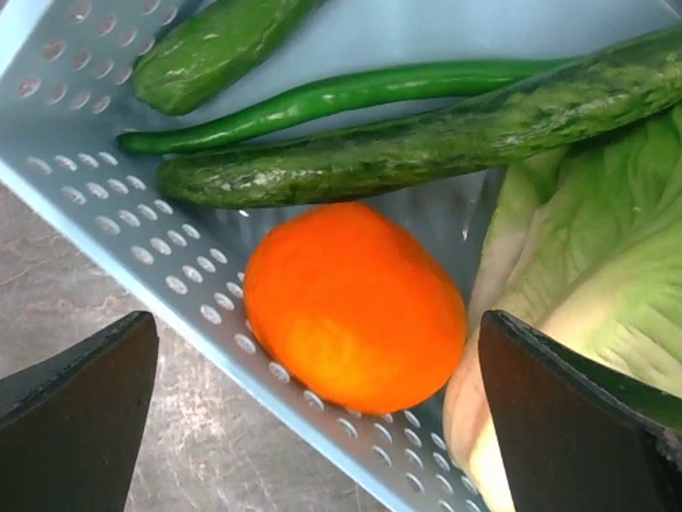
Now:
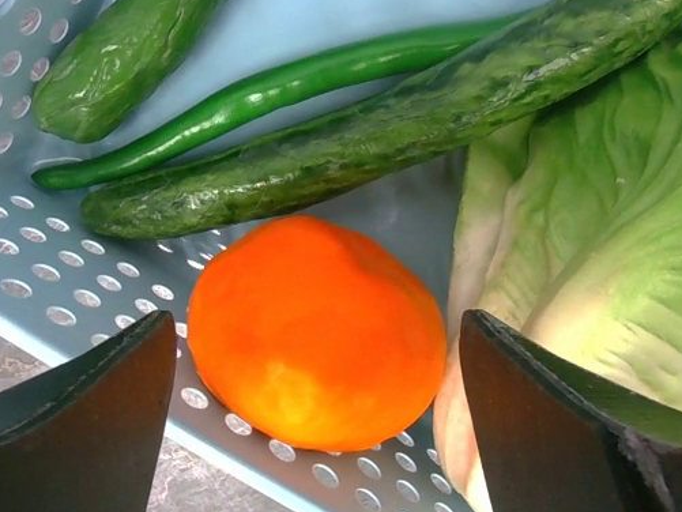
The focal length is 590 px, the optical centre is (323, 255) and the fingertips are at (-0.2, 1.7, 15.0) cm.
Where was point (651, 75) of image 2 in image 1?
[673, 126]
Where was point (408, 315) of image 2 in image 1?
[436, 302]
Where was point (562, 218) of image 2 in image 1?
[582, 235]
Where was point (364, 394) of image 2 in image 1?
[391, 361]
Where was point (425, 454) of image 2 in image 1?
[429, 436]
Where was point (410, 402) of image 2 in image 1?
[430, 376]
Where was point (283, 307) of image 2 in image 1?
[334, 275]
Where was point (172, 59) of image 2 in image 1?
[262, 53]
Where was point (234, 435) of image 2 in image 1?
[276, 379]
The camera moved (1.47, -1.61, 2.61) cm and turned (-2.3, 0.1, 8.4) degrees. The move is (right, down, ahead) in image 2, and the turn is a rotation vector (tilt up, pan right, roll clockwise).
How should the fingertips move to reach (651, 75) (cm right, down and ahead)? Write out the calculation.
Same point in image 1: (673, 126)
Lens distortion: small
Corrected for the turn = (673, 126) rotated by (2.3, -0.1, -8.4) degrees = (651, 51)
Disparity in y = 51 - 75 = -24 px
Pixels from centre = 51 - 255 = -204 px
Depth = (focal length * move down - pixels from centre * move ahead) / disparity = (590 * (-1.61) - (-204) * 2.61) / (-24) = (-949.9 - (-532.44)) / (-24) = -417.46 / (-24) = 17.4 cm
Right of the camera ~ 9.8 cm
Down from the camera ~ -5.4 cm
Offset = (right, down, depth) - fingertips = (9.8, -5.4, 17.4) - (-0.2, 1.7, 15.0) = (10.0, -7.1, 2.4) cm
Would closing now pinch that exact spot? no
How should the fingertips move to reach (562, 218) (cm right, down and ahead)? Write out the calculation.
Same point in image 1: (582, 235)
Lens distortion: small
Corrected for the turn = (582, 235) rotated by (2.3, -0.1, -8.4) degrees = (574, 174)
Disparity in y = 174 - 218 = -44 px
Pixels from centre = 174 - 255 = -81 px
Depth = (focal length * move down - pixels from centre * move ahead) / disparity = (590 * (-1.61) - (-81) * 2.61) / (-44) = (-949.9 - (-211.41)) / (-44) = -738.49 / (-44) = 16.8 cm
Right of the camera = (x - centre x) * depth / focal length = (562 - 323) * 16.8 / 590 = 6.8 cm
Down from the camera = (y - centre y) * depth / focal length = (218 - 255) * 16.8 / 590 = -1.1 cm
Offset = (right, down, depth) - fingertips = (6.8, -1.1, 16.8) - (-0.2, 1.7, 15.0) = (7.0, -2.8, 1.8) cm
Would closing now pinch that exact spot? no
